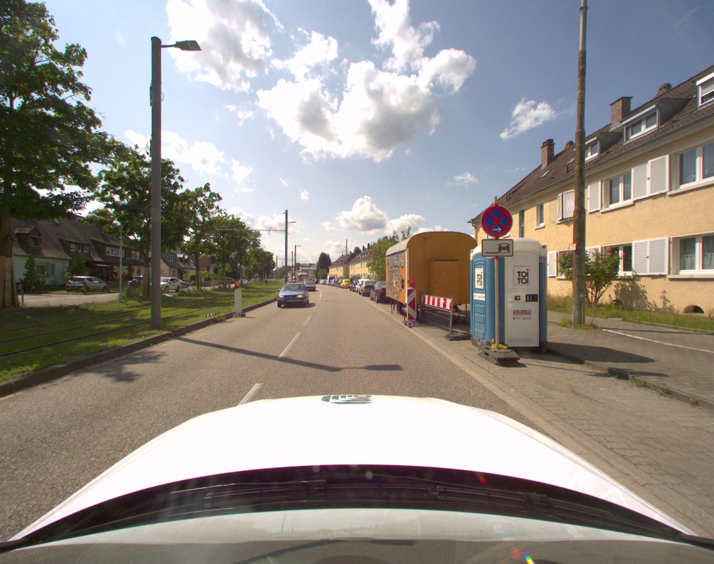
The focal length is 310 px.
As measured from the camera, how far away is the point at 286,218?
37141 millimetres

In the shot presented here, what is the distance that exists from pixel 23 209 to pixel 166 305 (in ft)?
24.5

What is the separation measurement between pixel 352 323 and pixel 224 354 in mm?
5129

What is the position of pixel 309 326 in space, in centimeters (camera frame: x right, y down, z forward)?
(-159, 144, 990)

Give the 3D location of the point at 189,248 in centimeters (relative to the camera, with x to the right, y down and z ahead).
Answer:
(-1801, -359, 3184)

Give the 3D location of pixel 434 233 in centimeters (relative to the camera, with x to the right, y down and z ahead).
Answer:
(258, -161, 1044)

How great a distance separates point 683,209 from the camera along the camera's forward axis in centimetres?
1088

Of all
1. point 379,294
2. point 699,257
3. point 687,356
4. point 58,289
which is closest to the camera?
point 687,356

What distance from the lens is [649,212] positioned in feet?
39.4

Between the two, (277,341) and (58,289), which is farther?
(58,289)

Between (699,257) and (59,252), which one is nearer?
(699,257)

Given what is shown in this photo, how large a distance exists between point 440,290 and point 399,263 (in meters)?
2.01

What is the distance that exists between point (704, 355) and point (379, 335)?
19.9 feet

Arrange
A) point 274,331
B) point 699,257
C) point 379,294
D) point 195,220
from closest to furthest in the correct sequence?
point 274,331, point 699,257, point 379,294, point 195,220

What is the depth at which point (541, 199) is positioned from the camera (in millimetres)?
18016

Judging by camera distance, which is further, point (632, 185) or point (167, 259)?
point (167, 259)

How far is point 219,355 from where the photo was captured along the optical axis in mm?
6177

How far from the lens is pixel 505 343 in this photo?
6.21m

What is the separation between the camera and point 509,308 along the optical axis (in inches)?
246

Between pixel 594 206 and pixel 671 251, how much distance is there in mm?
3866

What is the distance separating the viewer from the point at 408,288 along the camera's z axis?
10.3 meters

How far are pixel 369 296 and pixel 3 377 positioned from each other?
22.4 m

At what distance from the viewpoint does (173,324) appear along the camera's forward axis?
9956 mm
